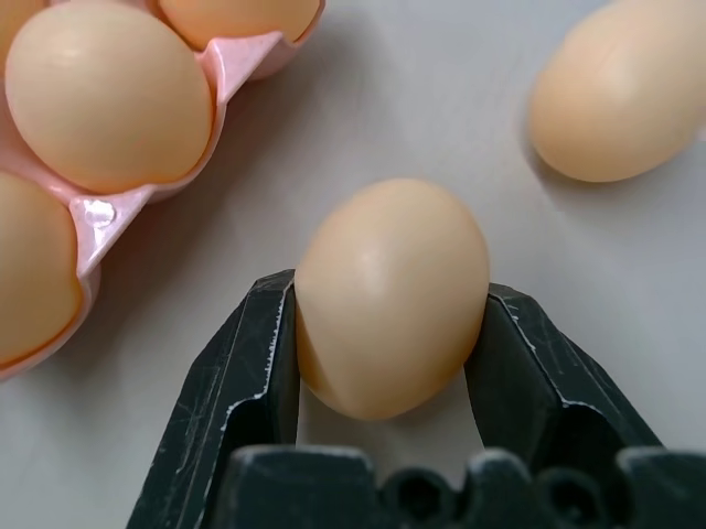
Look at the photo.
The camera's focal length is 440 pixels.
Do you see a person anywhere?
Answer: no
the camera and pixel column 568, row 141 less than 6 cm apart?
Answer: no
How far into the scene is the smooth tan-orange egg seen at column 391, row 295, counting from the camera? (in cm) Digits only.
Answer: 7.3
